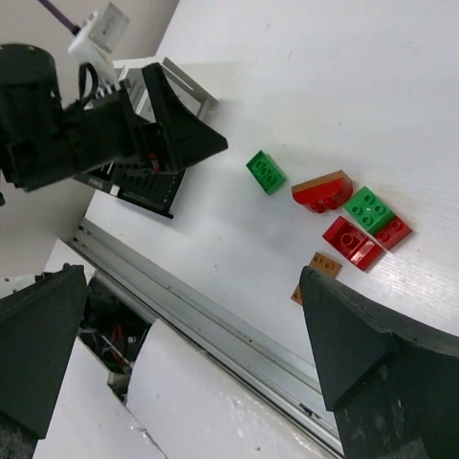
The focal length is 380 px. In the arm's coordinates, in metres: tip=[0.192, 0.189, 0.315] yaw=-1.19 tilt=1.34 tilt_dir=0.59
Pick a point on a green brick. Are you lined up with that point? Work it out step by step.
Green brick: at (262, 167)
Where the gripper would land if lowered vertically: (405, 337)
Offset right in the picture: about -0.137 m
Offset up in the picture: about 0.234 m
Picture right, in the arm's axes = (cos(yaw), sin(yaw)) = (cos(-1.19), sin(-1.19)) = (0.372, -0.928)
Picture up, in the arm's axes = (-sin(yaw), cos(yaw)) = (0.928, 0.372)
Move = offset right * picture right + offset up * picture up = -0.137 * (0.372, -0.928) + 0.234 * (0.928, 0.372) = (0.166, 0.214) m
Target = tip + move = (0.192, 0.189) + (0.166, 0.214) = (0.358, 0.403) m
Length of the move = sqrt(0.166^2 + 0.214^2) = 0.271 m
Lined up (within 0.02 m)? 0.271 >= 0.02, so no
